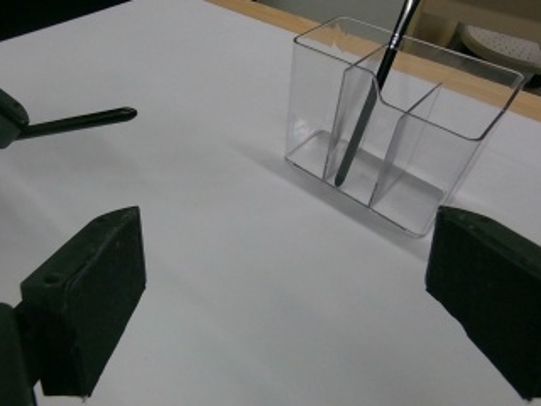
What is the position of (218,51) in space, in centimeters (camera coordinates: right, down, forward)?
(-6.3, -18.6, 44.7)

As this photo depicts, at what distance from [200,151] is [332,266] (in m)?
0.15

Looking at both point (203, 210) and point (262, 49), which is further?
point (262, 49)

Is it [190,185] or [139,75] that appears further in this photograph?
[139,75]

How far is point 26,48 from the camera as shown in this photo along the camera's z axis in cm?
43.6

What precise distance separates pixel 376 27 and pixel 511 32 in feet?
4.21

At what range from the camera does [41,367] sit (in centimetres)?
6.3

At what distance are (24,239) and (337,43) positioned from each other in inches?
10.40

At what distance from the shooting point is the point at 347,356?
0.663ft

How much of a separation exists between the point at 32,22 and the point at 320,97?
49.95 inches

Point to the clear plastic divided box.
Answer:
(403,127)

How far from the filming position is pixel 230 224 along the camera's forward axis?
0.26 metres

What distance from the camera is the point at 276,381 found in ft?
0.63

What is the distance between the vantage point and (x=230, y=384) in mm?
188

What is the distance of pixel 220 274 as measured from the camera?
23.3 centimetres

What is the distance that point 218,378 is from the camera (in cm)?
19.0

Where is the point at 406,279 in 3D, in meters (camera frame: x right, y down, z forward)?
(0.086, 0.049, 0.237)

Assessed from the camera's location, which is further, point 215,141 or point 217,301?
point 215,141
